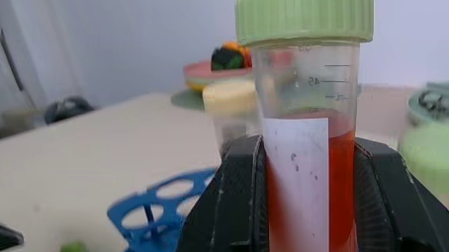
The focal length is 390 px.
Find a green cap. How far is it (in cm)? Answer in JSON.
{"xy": [292, 10], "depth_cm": 7.7}
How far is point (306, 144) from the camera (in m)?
0.087
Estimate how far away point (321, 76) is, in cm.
8.5
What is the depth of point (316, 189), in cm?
8.9
